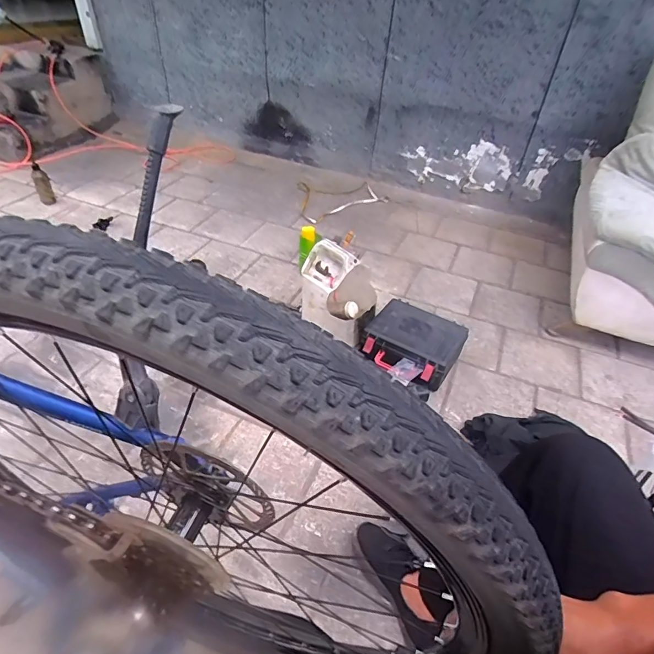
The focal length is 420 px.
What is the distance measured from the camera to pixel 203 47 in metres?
2.075

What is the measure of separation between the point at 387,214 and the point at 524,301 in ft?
2.537

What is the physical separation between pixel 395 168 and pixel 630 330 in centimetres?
126.9

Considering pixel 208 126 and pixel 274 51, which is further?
pixel 208 126

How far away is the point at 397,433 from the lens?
19.2cm

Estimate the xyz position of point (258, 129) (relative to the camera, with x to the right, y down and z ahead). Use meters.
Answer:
(-0.357, -1.029, 2.226)

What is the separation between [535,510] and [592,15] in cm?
172.7

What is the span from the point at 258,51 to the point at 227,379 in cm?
227.9

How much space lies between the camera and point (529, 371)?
1.356m

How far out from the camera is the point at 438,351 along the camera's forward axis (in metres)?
1.232

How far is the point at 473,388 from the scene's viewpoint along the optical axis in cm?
129.3

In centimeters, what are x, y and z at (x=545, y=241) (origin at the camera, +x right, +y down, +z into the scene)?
(100.0, -39.1, 194.0)

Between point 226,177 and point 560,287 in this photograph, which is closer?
point 560,287

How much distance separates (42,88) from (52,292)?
262.0cm

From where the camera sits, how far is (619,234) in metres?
1.198

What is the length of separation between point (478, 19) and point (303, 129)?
3.069ft

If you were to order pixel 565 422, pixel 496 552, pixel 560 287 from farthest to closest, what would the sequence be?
pixel 560 287
pixel 565 422
pixel 496 552

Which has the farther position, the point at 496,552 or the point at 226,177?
the point at 226,177

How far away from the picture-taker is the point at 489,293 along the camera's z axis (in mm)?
1634

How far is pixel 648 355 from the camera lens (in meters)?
1.354

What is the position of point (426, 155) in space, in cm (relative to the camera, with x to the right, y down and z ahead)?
(47.6, -82.2, 203.7)

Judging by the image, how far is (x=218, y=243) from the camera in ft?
5.906

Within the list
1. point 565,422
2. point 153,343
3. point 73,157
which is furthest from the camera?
point 73,157
